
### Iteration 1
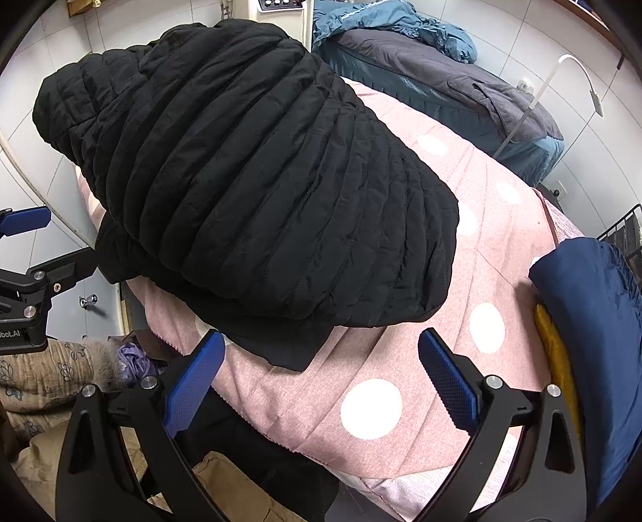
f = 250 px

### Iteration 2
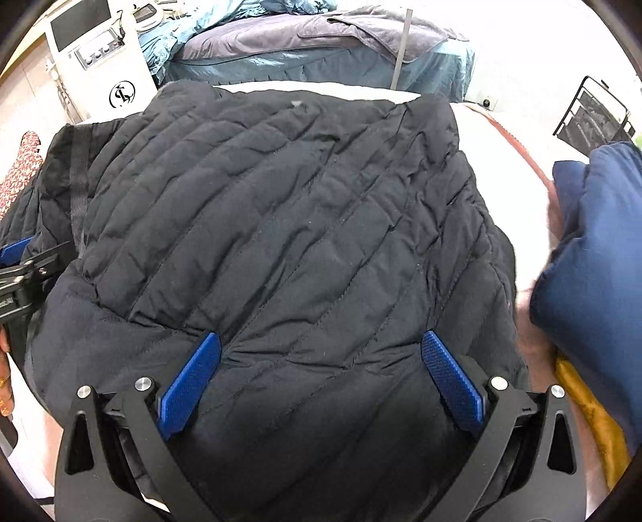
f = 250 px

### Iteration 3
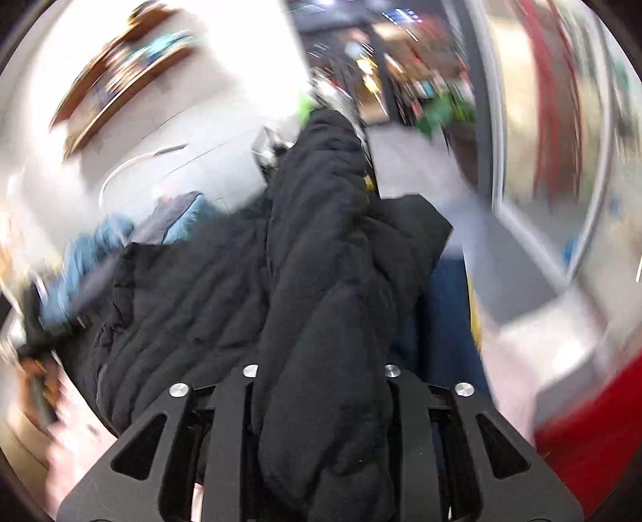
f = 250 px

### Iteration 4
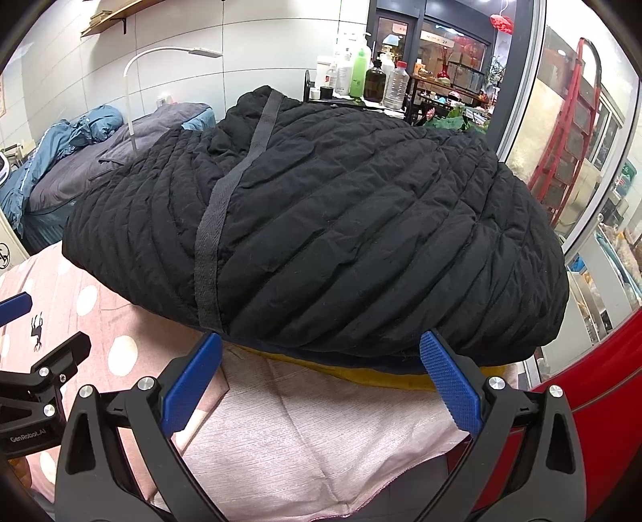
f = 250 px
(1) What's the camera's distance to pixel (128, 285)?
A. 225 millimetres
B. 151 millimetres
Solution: B
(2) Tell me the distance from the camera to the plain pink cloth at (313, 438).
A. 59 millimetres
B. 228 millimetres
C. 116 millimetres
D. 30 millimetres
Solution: B
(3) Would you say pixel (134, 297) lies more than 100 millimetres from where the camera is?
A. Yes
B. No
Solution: A
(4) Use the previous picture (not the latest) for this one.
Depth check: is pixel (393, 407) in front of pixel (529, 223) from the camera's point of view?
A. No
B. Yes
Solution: B
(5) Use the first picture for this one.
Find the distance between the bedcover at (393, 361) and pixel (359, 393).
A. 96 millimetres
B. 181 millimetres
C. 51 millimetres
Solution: C
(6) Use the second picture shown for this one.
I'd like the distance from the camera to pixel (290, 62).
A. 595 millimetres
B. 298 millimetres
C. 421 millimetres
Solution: A
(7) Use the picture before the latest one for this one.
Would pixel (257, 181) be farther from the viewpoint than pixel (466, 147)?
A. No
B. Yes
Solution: A
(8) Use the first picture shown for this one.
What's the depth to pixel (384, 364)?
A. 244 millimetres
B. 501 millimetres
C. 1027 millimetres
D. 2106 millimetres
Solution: A
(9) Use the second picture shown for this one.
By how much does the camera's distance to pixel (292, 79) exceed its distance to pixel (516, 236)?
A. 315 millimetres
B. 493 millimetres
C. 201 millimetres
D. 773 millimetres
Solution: B
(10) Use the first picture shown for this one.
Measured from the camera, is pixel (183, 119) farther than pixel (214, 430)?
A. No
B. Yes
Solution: A
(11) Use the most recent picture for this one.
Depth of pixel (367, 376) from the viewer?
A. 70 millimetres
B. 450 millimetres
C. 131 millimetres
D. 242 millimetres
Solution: D
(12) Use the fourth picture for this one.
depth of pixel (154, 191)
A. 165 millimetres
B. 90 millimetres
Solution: A
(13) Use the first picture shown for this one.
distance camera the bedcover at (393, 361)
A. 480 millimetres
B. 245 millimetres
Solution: B
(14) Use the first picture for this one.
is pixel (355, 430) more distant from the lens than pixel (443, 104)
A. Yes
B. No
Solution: B
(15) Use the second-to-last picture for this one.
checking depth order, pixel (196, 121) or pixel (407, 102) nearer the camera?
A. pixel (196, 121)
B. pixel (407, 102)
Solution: A
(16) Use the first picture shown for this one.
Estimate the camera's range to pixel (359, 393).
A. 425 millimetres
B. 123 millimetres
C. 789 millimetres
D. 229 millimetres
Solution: D
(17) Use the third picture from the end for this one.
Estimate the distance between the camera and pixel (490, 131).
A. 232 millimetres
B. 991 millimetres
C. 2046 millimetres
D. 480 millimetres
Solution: A
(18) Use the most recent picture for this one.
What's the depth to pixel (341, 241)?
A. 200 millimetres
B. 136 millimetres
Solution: B
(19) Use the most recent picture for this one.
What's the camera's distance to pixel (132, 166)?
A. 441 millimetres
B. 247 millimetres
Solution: B
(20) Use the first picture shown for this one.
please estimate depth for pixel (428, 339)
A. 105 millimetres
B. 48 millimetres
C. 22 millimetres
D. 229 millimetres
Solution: A
